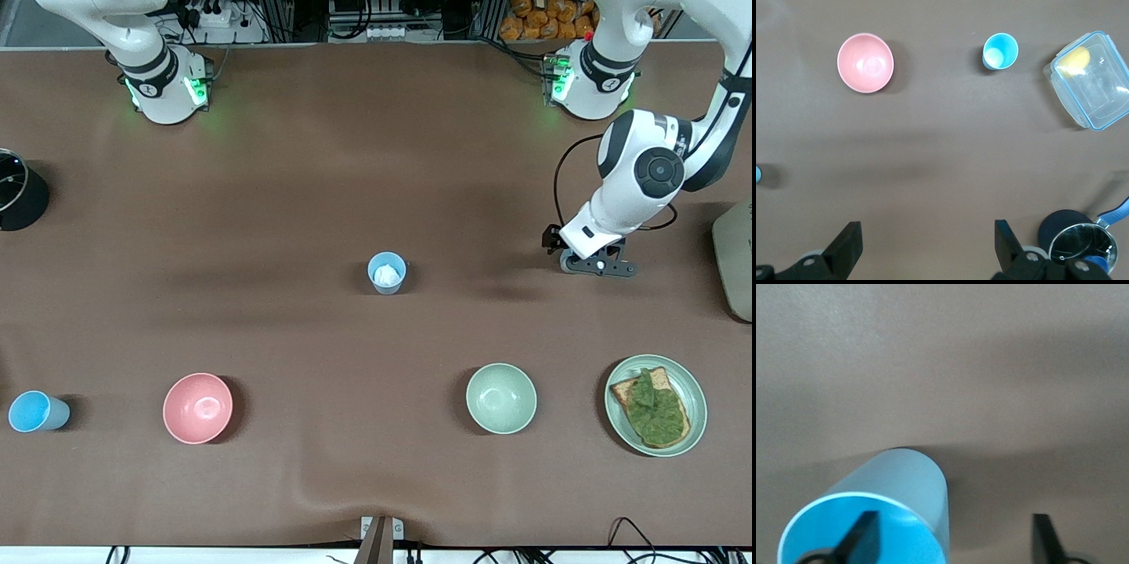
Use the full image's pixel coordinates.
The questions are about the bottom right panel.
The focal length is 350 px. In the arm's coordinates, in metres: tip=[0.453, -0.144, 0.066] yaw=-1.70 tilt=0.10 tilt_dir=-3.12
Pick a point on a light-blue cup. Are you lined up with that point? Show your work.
Light-blue cup: pixel (903, 486)
Spot straight below the gripper: (960, 480)
Offset right in the picture ≈ -0.023 m
Offset up in the picture ≈ 0.025 m
Picture right, in the arm's axes = (cos(yaw), sin(yaw)) = (cos(-1.70), sin(-1.70)) = (-0.129, -0.992)
Picture up, in the arm's axes = (-sin(yaw), cos(yaw)) = (0.992, -0.129)
Move = offset right × picture right + offset up × picture up = -0.023 × (-0.129, -0.992) + 0.025 × (0.992, -0.129) = (0.028, 0.020) m
New position = tip + move = (0.453, -0.144) + (0.028, 0.020) = (0.481, -0.124) m
Length of the move = √(0.028² + 0.020²) = 0.034 m
Lined up (within 0.02 m)? 0.034 ≥ 0.02, so no
